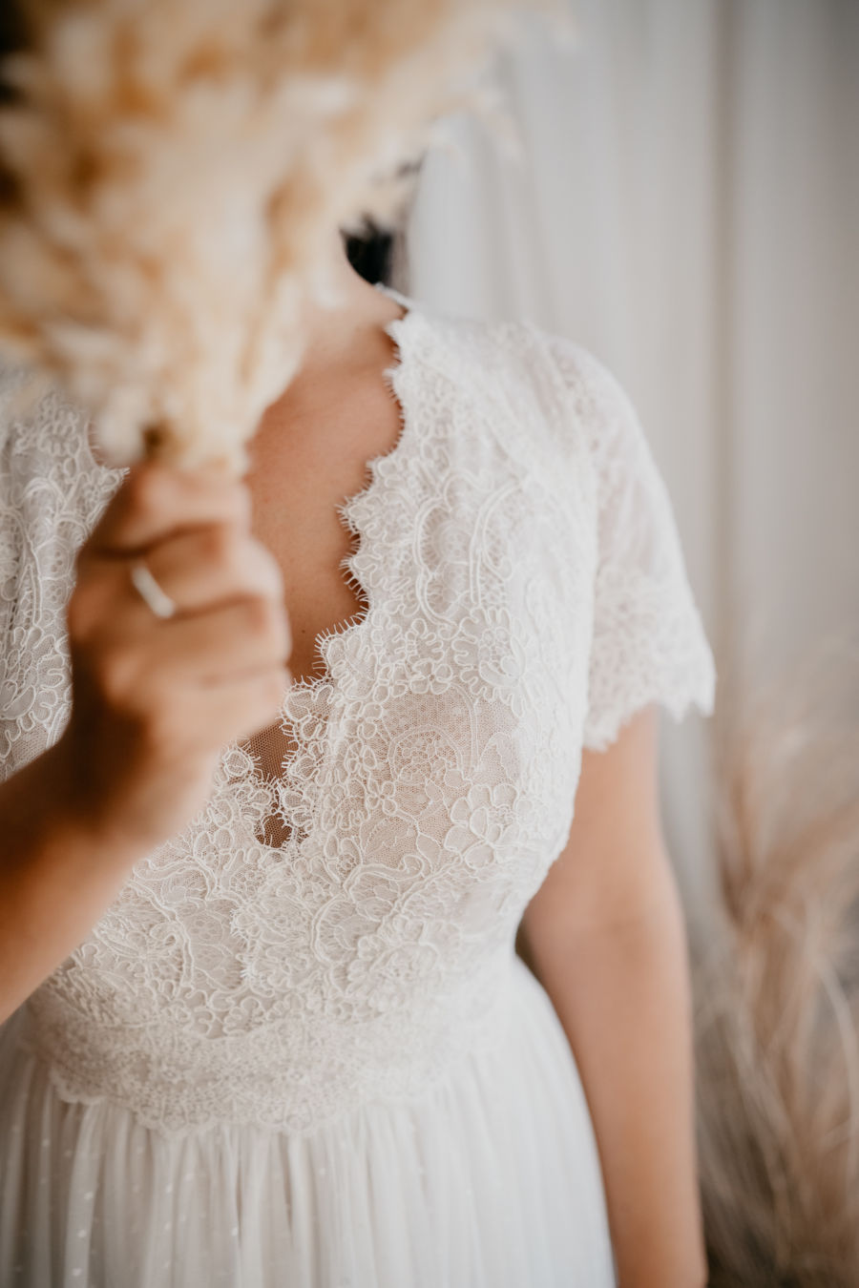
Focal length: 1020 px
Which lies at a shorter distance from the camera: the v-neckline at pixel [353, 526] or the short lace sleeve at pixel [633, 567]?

v-neckline

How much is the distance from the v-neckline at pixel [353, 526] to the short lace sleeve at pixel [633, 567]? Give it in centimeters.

17.1

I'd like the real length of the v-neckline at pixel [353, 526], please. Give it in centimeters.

25.5

